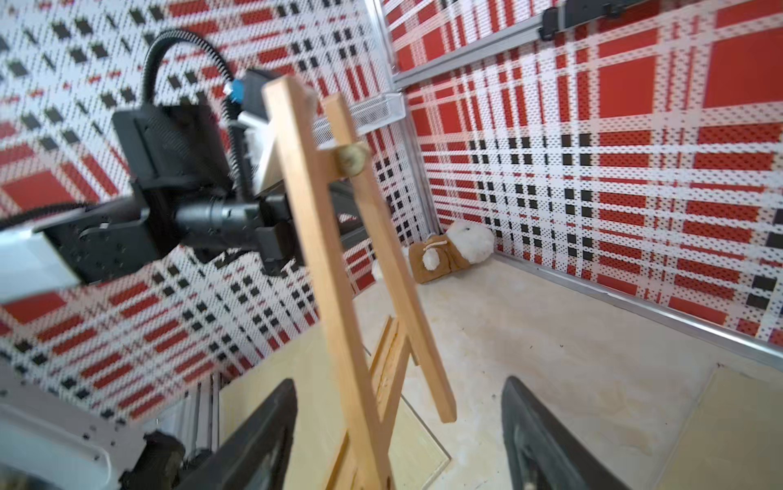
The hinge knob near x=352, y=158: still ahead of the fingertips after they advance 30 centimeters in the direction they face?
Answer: no
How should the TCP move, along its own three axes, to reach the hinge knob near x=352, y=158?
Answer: left 2.8 centimeters, up 5.3 centimeters and forward 11.6 centimeters
